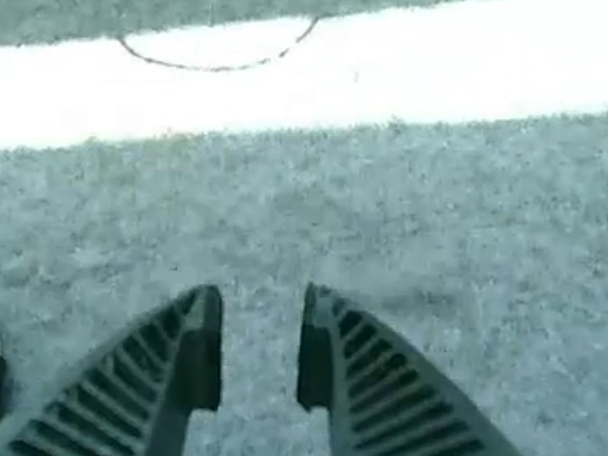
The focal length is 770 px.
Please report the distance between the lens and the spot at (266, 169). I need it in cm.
24.8

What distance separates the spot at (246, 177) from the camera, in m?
0.246

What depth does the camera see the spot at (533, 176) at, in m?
0.244

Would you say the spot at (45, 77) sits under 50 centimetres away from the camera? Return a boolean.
true

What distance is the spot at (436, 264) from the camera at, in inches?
9.0

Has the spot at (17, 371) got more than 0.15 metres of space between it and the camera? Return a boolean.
true

